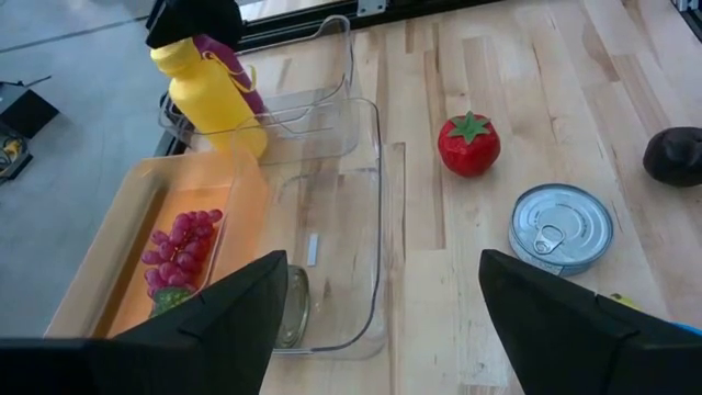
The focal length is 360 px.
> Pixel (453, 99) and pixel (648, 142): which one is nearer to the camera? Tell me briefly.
Between pixel (453, 99) and pixel (648, 142), the one closer to the camera is pixel (648, 142).
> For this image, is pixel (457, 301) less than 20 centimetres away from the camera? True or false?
False.
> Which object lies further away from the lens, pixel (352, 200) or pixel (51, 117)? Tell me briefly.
Of pixel (352, 200) and pixel (51, 117), the more remote from the camera is pixel (51, 117).
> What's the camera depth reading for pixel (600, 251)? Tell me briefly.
From where the picture was taken, pixel (600, 251) is about 30.5 centimetres away.
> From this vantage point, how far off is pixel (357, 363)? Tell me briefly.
The camera sees pixel (357, 363) at a depth of 33.8 centimetres.
